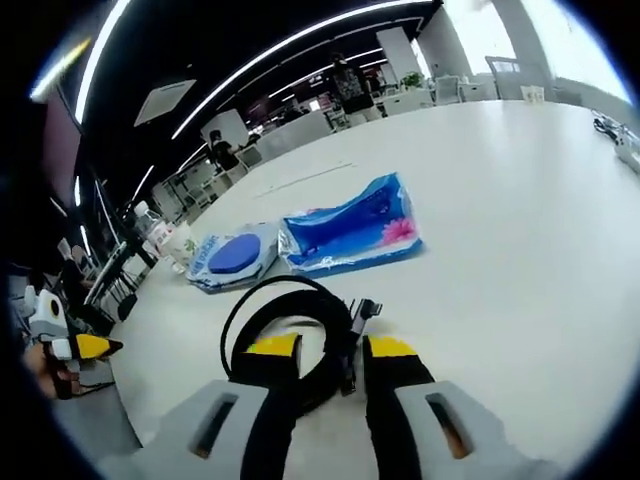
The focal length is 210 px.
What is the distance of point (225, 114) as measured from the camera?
13.437 feet

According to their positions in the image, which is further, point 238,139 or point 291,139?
point 238,139

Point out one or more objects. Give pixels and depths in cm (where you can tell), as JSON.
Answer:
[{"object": "black cable coil", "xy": [290, 325]}, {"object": "blue tissue pack", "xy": [350, 228], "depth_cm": 20.8}]

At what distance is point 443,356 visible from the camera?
0.09 meters

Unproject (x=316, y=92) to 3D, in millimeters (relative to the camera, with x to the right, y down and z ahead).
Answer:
(-205, -2365, 2670)

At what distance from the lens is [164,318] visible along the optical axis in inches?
10.05

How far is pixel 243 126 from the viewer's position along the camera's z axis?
14.713ft

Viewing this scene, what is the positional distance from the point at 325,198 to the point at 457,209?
0.20 meters

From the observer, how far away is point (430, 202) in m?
0.21

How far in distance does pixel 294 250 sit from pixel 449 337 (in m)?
0.17

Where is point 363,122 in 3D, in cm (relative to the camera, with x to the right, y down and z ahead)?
(43.4, -155.4, 235.5)

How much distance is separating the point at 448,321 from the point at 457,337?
0.01 m

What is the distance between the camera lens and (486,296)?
0.11 meters

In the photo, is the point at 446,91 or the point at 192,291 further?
the point at 446,91

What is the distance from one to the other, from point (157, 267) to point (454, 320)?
2.636 feet

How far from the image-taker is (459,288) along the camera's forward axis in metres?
0.12

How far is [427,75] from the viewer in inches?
117.39

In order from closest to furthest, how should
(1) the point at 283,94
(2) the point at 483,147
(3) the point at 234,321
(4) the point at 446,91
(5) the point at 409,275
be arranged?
(5) the point at 409,275 < (3) the point at 234,321 < (2) the point at 483,147 < (4) the point at 446,91 < (1) the point at 283,94
